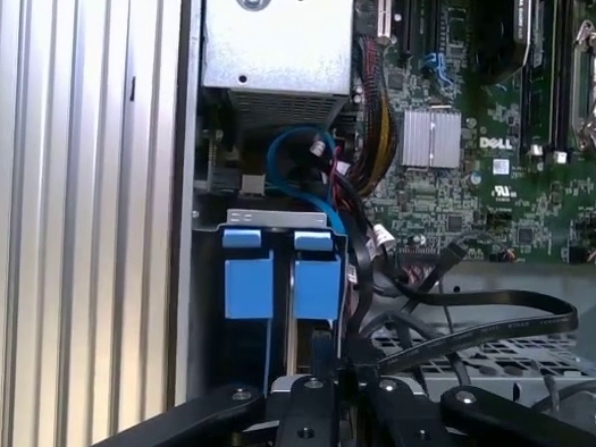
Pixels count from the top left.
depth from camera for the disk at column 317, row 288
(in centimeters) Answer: 19.9
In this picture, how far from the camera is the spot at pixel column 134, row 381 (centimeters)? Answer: 34.8
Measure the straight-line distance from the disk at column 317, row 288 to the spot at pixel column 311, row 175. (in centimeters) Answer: 9.3
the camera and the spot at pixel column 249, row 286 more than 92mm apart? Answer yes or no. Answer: Yes.
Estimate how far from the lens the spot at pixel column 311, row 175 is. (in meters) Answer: 0.272
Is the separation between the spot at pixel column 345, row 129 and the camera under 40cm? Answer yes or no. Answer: Yes.
